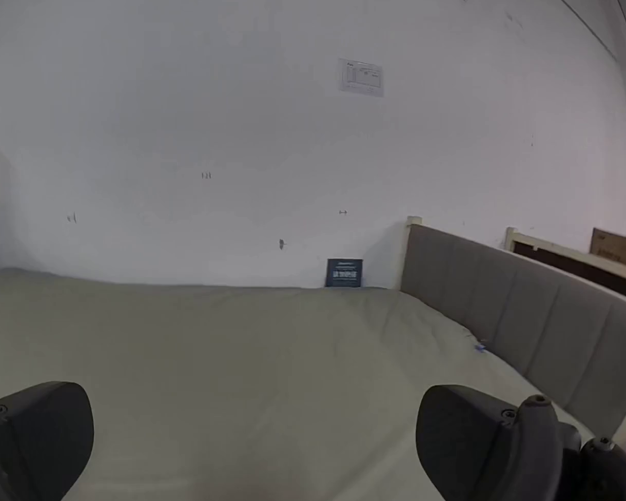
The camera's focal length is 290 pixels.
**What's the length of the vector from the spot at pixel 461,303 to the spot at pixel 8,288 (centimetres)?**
Just about 172.2cm.

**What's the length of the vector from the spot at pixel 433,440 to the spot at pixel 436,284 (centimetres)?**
Just about 111.3cm.

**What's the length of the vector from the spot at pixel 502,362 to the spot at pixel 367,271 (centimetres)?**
Just about 80.6cm.

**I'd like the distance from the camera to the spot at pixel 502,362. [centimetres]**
Around 68.8cm.

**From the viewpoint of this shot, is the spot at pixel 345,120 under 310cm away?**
yes

